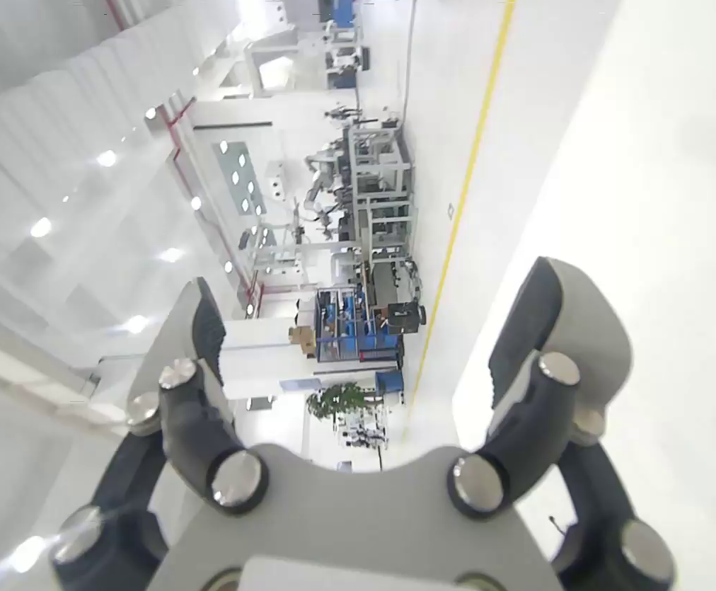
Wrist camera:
Tell me the distance from the viewpoint to pixel <711, 551>. (Unit: cm)
25.5

Give me the direct distance from pixel <6, 248> to pixel <262, 115>. (Unit: cm)
318.0

Who's closer to the camera, pixel <55, 111> or pixel <262, 115>?
pixel <55, 111>

Compute the depth of pixel <6, 248> in camera coordinates. (Unit: cm)
226.7

Work out how far pixel <690, 159> is from the camera's viewpoint. (Unit: cm)
21.4

